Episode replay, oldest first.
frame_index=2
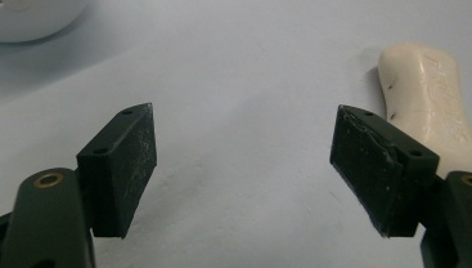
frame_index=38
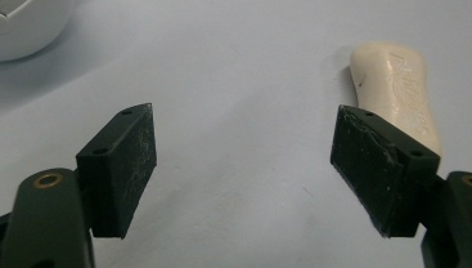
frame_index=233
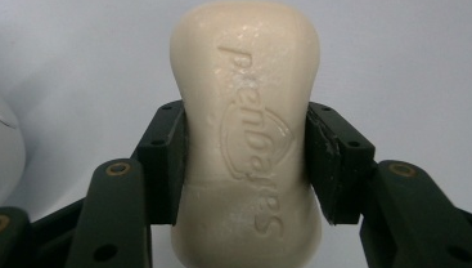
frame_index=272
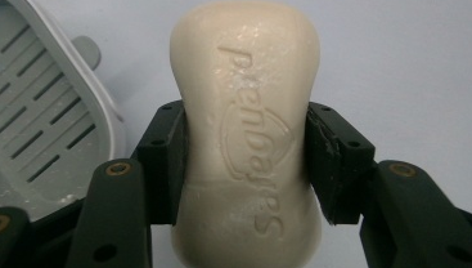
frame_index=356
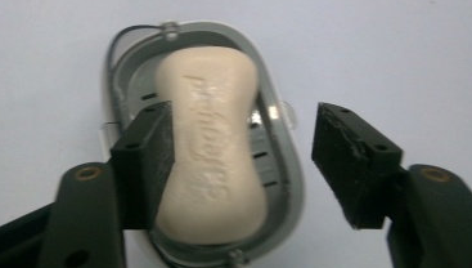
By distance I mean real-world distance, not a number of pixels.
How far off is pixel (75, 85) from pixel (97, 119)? About 1.1 in.
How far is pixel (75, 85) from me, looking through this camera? About 6.9 in.
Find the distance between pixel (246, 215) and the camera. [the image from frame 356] About 4.7 in.
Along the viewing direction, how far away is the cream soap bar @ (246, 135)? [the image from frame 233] About 2.9 in.
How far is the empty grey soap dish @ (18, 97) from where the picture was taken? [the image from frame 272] About 5.7 in.
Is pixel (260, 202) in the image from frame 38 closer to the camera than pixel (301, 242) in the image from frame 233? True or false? False.
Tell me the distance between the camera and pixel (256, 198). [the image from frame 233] About 3.0 in.
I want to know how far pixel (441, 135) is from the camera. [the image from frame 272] About 8.2 in.
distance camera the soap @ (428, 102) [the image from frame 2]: About 6.3 in.
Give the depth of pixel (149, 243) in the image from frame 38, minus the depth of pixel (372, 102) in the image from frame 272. -2.6 in.
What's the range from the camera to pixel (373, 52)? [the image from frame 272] About 8.2 in.
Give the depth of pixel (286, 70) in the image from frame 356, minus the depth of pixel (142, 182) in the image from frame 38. 4.2 in.
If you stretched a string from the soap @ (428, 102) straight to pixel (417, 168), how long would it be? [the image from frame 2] About 4.4 in.
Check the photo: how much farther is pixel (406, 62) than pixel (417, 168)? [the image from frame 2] About 4.0 in.
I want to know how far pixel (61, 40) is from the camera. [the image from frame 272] About 5.1 in.
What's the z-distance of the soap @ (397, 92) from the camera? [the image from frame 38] About 6.6 in.
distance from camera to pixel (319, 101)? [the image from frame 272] About 7.9 in.
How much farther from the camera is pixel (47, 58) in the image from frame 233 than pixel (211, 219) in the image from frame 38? 1.0 in.
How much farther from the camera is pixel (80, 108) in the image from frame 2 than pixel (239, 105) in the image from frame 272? 2.9 in.
